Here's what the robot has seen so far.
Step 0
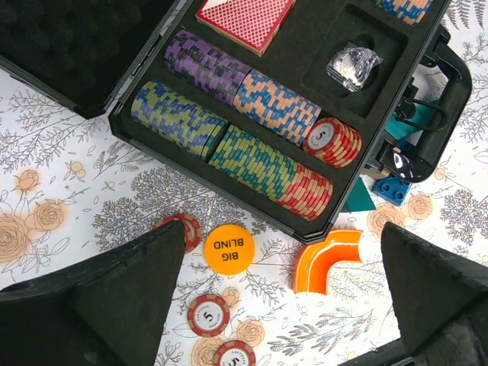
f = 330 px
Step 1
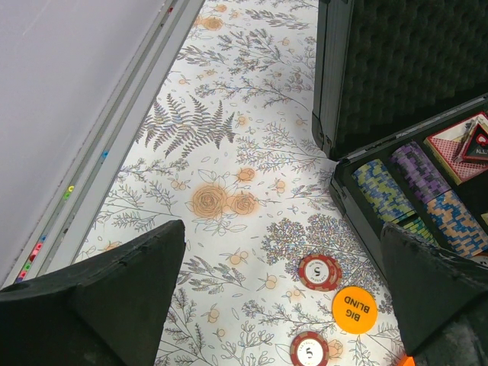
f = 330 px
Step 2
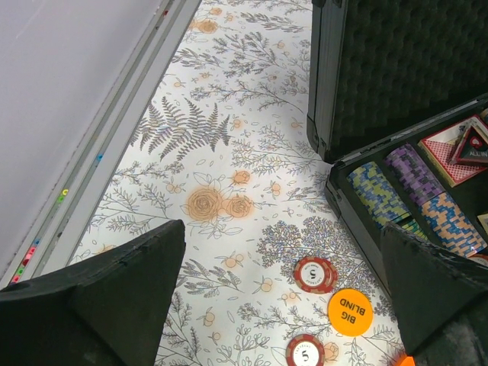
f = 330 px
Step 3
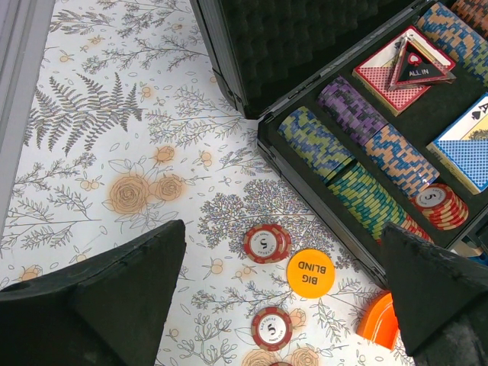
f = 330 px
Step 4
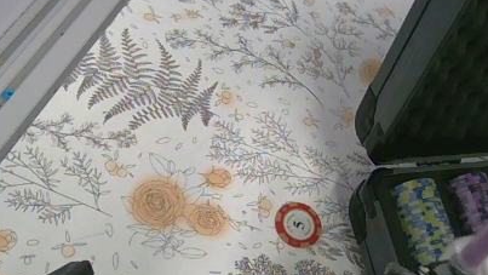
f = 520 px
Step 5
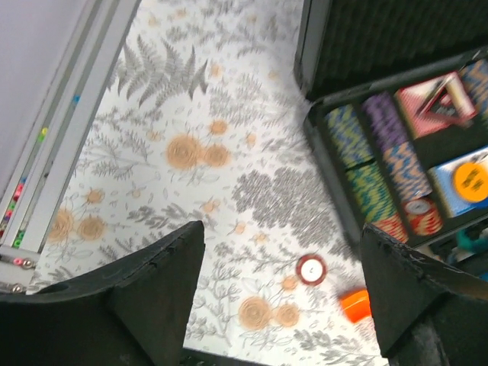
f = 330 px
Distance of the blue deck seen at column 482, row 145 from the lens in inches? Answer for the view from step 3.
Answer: 12.5 in, roughly.
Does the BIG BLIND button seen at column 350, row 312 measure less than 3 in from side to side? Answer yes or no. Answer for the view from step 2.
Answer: yes
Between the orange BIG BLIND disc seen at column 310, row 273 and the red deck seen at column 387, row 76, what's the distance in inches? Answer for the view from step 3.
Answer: Estimated: 8.5 in.
